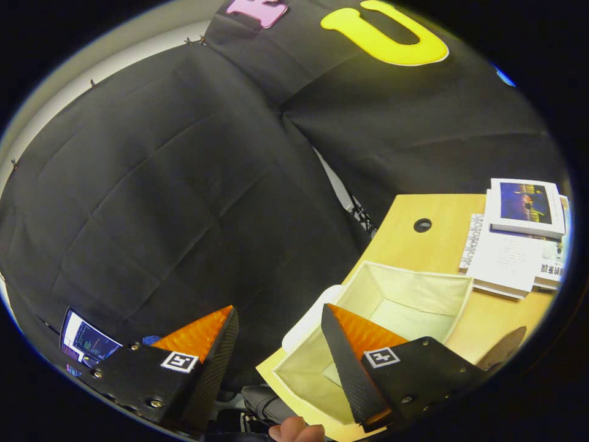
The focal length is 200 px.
distance from the counter @ (451,215) to the storage box @ (432,283)?
=> 34.5 cm
distance from the black cloth wall @ (175,184) to point (153,298)?
=> 51.9 cm
distance from point (394,93) to point (308,305)?
=> 109.8 cm
distance from point (198,341) to point (427,199)?
=> 71.9 cm
distance from point (174,224) to point (283,196)?
=> 46.1 cm
Depth to the counter @ (451,215), please.
=> 45.2 cm
What's the depth of the storage box @ (432,283) in this frame?
=> 24.1 cm
If I'm looking through this camera, how far away is the black cloth wall @ (175,184)?
=> 62.9 cm
